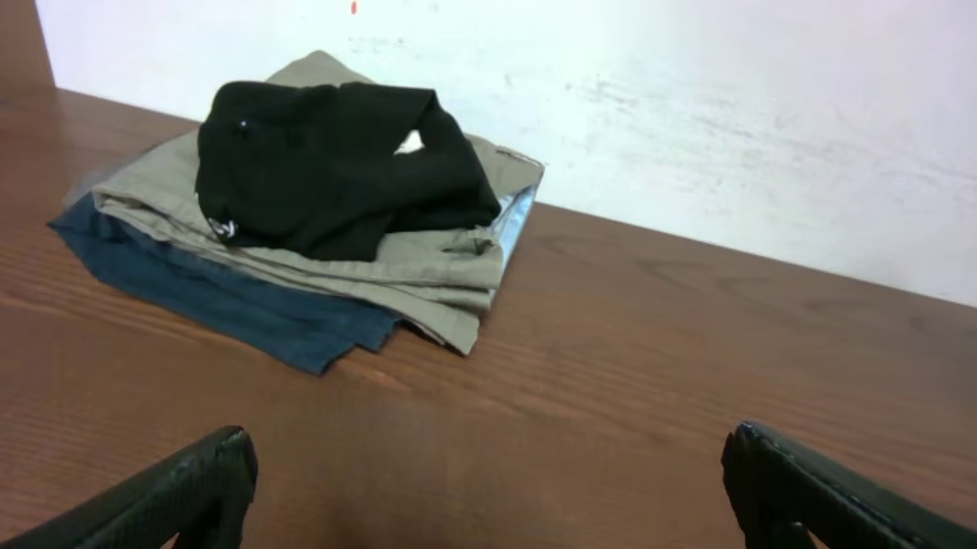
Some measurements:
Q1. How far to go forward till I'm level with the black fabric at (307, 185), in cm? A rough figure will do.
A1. 26 centimeters

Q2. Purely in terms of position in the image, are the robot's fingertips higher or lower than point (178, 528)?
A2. higher

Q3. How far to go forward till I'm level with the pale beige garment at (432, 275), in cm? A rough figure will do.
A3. 23 centimeters

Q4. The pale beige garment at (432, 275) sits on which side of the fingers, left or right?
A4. left

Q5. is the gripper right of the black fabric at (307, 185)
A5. yes

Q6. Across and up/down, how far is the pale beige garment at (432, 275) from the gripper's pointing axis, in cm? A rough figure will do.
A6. left: 4 centimeters; down: 7 centimeters

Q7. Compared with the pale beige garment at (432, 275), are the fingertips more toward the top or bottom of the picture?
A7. bottom

